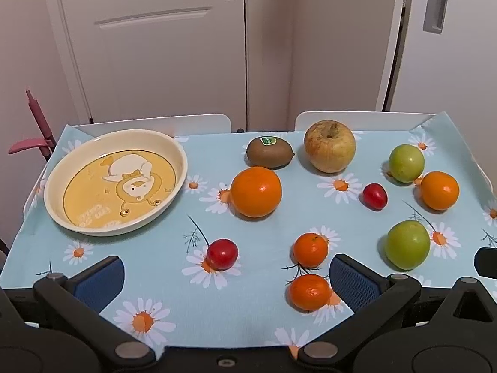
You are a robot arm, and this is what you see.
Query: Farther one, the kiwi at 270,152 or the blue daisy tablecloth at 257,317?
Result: kiwi
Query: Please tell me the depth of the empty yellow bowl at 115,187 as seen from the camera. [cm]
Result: 42
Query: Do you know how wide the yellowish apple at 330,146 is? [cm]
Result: 7
